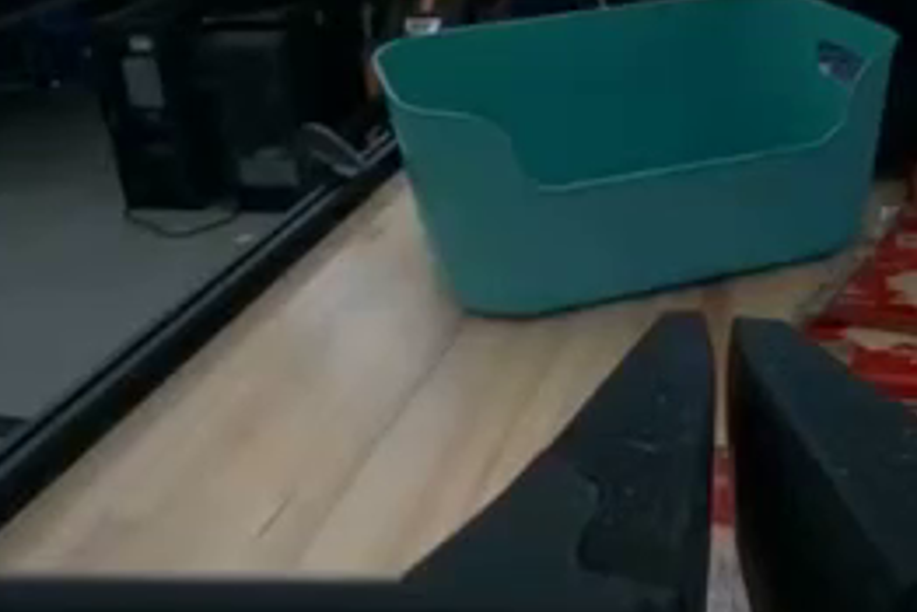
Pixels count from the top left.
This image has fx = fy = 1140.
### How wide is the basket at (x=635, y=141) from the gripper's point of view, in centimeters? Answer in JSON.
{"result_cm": 24.0}

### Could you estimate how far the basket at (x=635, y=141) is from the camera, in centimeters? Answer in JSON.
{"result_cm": 72.4}

